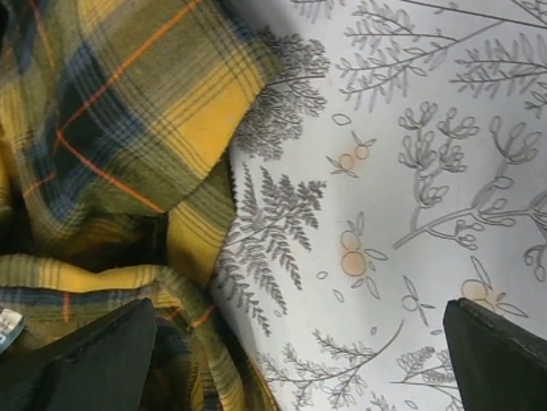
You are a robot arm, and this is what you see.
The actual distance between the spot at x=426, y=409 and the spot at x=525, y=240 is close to 8 cm.
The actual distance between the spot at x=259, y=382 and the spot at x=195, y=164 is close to 12 cm.
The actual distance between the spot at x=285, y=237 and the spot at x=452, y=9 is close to 12 cm.
